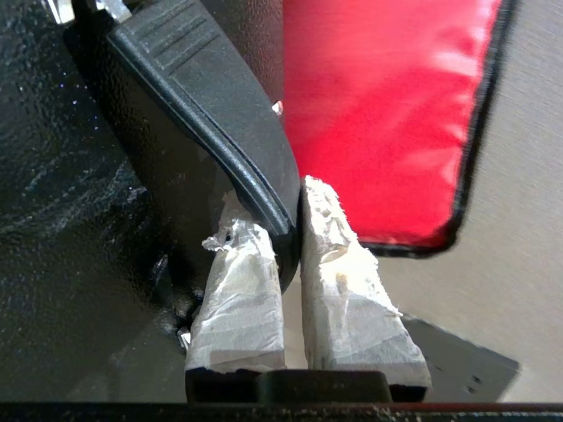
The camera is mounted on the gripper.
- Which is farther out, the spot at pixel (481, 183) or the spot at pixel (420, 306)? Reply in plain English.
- The spot at pixel (420, 306) is the farther one.
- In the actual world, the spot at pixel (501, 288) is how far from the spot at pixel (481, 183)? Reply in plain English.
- I'd say 9.3 cm.
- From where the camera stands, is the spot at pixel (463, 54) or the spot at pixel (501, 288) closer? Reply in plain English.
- Closer: the spot at pixel (463, 54)
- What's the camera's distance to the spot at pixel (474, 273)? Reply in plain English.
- Approximately 30.9 cm.
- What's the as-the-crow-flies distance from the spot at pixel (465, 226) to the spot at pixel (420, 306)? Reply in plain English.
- That's roughly 9.8 cm.
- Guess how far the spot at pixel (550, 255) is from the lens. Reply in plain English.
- Roughly 27.4 cm from the viewpoint.
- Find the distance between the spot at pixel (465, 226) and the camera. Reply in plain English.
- Close to 28.9 cm.
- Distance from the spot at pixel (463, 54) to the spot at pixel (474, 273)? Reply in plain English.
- Roughly 16.8 cm in a straight line.
